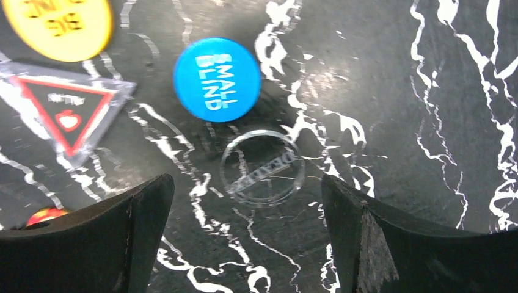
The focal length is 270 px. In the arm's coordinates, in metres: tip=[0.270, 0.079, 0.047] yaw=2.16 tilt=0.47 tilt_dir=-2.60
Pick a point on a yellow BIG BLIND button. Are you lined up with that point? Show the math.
Yellow BIG BLIND button: at (63, 27)
Going straight down, the gripper lands at: (246, 153)
Gap right in the picture ≈ -0.097 m
Gap up in the picture ≈ 0.080 m
Picture right, in the arm's axes = (cos(yaw), sin(yaw)) = (cos(2.16), sin(2.16)) = (-0.556, 0.831)
Picture up, in the arm's axes = (-sin(yaw), cos(yaw)) = (-0.831, -0.556)
Move = gap right * picture right + gap up * picture up = -0.097 * (-0.556, 0.831) + 0.080 * (-0.831, -0.556) = (-0.013, -0.125) m
New position = tip + move = (0.270, 0.079) + (-0.013, -0.125) = (0.257, -0.046) m
Length of the move = sqrt((-0.013)^2 + (-0.125)^2) = 0.126 m
Lined up (within 0.02 m)? 0.126 >= 0.02, so no
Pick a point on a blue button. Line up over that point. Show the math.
Blue button: at (216, 75)
Going straight down, the gripper lands at: (246, 153)
Gap right in the picture ≈ -0.017 m
Gap up in the picture ≈ 0.054 m
Picture right, in the arm's axes = (cos(yaw), sin(yaw)) = (cos(2.16), sin(2.16)) = (-0.556, 0.831)
Picture up, in the arm's axes = (-sin(yaw), cos(yaw)) = (-0.831, -0.556)
Move = gap right * picture right + gap up * picture up = -0.017 * (-0.556, 0.831) + 0.054 * (-0.831, -0.556) = (-0.035, -0.044) m
New position = tip + move = (0.270, 0.079) + (-0.035, -0.044) = (0.235, 0.035) m
Length of the move = sqrt((-0.035)^2 + (-0.044)^2) = 0.056 m
Lined up already (within 0.02 m)? 0.056 >= 0.02, so no
